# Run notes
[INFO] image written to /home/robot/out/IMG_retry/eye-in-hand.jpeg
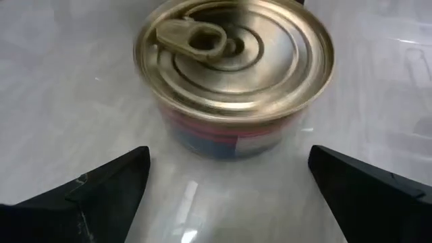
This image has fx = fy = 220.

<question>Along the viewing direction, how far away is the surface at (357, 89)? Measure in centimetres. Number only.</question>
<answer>13.8</answer>
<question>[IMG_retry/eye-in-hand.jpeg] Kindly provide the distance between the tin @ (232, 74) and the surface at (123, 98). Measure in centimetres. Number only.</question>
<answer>8.0</answer>
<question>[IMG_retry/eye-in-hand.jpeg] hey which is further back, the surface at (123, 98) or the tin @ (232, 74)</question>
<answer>surface at (123, 98)</answer>
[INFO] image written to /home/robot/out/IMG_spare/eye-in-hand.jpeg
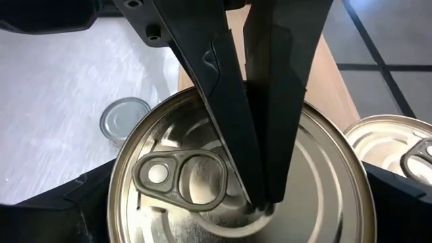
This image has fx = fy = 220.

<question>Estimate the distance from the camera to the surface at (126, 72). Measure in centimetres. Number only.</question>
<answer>46.0</answer>
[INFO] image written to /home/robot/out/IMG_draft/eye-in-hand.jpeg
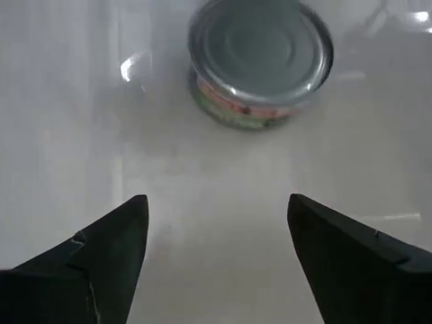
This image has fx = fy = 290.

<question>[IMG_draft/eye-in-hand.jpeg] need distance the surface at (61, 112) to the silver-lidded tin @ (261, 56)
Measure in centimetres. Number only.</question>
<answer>12.6</answer>
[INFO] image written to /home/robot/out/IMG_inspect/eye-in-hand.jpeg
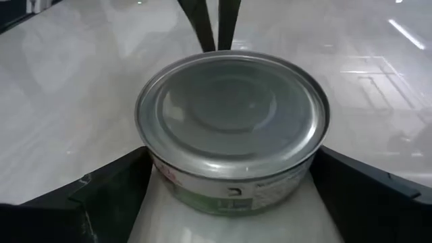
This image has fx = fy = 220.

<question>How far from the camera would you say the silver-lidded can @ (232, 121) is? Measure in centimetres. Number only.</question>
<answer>9.2</answer>
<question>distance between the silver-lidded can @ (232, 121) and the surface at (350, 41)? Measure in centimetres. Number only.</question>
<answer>18.8</answer>
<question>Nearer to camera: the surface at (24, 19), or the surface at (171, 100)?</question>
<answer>surface at (171, 100)</answer>
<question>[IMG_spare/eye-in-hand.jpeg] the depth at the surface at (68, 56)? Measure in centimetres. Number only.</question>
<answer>48.7</answer>
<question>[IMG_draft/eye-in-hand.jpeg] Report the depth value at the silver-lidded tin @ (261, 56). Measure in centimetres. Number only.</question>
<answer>16.4</answer>
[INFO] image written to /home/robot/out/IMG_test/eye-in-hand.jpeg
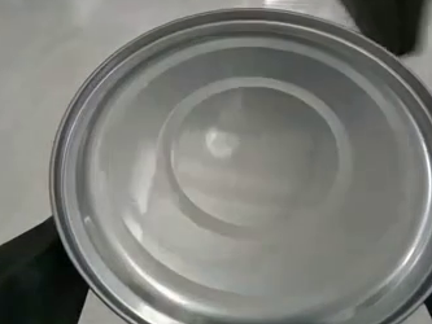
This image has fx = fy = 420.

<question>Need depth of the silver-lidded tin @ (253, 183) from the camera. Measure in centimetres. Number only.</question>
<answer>9.1</answer>
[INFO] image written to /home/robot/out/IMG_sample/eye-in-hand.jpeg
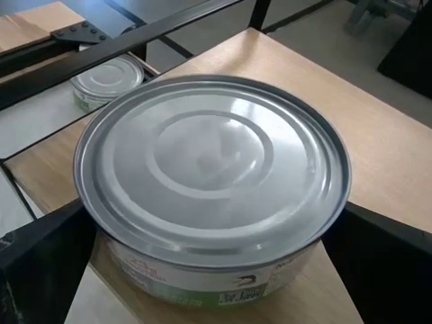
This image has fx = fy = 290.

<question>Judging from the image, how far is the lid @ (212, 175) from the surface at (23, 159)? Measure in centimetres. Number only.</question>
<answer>8.8</answer>
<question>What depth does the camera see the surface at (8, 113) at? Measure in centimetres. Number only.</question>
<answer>31.8</answer>
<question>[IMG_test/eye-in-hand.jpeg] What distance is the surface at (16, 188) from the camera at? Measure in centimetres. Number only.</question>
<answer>20.3</answer>
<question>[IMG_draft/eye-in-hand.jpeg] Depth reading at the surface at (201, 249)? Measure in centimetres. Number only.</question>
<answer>16.3</answer>
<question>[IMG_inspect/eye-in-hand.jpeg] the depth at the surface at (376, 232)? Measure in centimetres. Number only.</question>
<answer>6.9</answer>
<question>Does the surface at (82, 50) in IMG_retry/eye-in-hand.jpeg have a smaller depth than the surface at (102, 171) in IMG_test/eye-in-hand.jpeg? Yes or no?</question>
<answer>no</answer>
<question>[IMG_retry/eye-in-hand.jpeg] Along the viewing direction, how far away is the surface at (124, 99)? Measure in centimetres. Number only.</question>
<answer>13.5</answer>
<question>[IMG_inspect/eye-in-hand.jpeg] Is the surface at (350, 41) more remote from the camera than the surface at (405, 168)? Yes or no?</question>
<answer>yes</answer>
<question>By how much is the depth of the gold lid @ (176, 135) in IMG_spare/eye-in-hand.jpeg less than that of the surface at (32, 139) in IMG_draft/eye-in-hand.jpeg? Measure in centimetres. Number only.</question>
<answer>6.8</answer>
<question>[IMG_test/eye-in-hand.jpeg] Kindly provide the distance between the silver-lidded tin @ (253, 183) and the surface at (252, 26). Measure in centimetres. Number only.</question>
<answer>3.6</answer>
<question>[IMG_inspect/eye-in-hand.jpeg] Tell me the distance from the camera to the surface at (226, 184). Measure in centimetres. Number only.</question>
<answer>7.7</answer>
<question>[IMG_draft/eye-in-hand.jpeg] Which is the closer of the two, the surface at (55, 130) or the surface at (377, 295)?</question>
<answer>surface at (377, 295)</answer>
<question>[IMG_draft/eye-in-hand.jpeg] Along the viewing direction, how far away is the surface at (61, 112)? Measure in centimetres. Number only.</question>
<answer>17.8</answer>
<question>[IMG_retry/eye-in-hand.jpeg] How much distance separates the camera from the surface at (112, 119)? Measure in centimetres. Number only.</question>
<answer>12.7</answer>
